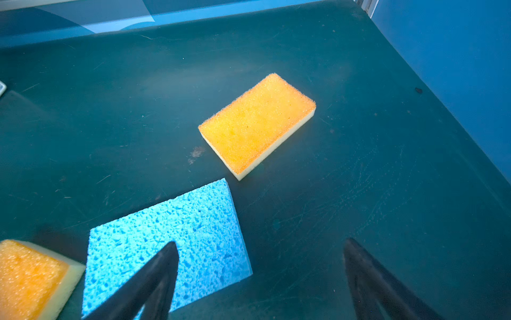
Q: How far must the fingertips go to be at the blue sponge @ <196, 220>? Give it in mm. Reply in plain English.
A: My estimate: 78mm.
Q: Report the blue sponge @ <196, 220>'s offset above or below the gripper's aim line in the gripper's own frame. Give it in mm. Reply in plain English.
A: Shift 34mm down.
